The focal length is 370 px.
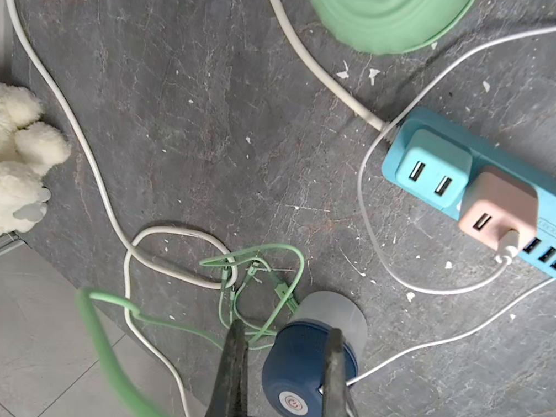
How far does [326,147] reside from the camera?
1.095ft

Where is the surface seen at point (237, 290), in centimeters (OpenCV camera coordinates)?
(-5.2, 10.0, 47.5)

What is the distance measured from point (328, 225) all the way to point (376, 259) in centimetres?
5.8

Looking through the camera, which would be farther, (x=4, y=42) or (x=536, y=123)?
(x=4, y=42)

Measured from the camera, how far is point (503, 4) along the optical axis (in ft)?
0.78

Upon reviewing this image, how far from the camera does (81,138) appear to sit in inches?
18.74

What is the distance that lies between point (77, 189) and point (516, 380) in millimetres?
579

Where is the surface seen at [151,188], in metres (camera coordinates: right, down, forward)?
(-0.152, -0.020, 0.464)

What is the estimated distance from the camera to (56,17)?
0.42 meters

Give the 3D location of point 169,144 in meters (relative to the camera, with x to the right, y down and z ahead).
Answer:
(-0.116, -0.062, 0.419)

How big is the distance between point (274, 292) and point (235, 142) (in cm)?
17.3

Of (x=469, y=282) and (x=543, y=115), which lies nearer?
(x=543, y=115)

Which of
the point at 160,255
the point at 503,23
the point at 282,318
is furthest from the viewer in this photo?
the point at 160,255

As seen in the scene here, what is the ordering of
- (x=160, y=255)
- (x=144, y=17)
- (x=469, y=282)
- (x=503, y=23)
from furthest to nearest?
(x=160, y=255) > (x=144, y=17) > (x=469, y=282) > (x=503, y=23)

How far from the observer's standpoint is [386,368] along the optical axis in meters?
0.41

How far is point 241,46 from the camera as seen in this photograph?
332 millimetres

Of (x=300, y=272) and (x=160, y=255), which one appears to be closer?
(x=300, y=272)

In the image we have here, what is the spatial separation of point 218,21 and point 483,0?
204mm

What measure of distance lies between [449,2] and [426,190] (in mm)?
102

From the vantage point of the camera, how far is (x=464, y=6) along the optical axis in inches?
6.36

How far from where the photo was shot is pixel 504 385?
1.140ft

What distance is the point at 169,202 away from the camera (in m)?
0.46

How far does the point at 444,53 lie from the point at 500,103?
5.1 cm
